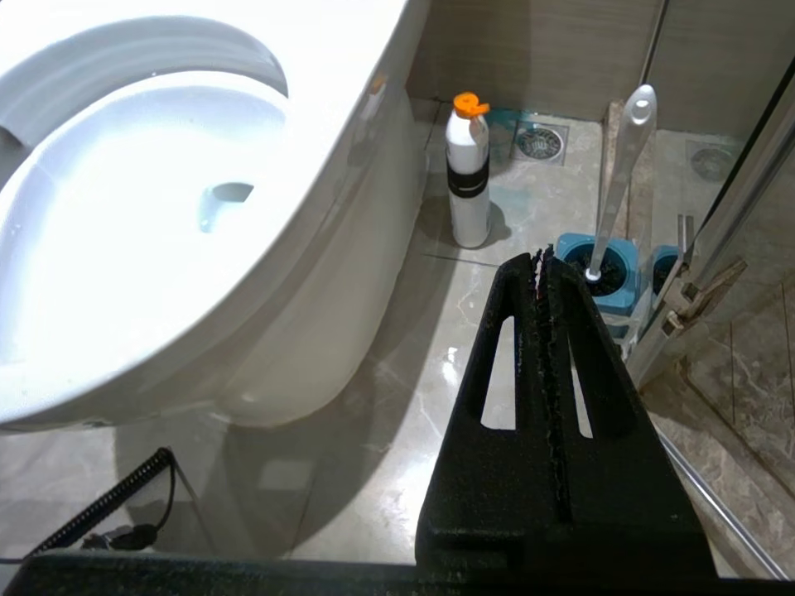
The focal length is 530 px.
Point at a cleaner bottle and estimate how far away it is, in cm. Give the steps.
Position in the image: (467, 127)
Endpoints: (447, 170), (489, 170)
Apparent size = 489 - 447 = 42 px
Physical size: about 5.6 cm
Depth = focal length * physical size / apparent size = 530 * 5.6 / 42 = 70.7 cm
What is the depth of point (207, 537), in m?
0.67
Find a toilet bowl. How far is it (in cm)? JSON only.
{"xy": [187, 151], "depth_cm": 61.7}
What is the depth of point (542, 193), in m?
0.92
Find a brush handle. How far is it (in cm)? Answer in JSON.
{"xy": [640, 108], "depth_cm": 40.9}
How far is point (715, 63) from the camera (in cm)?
82.9
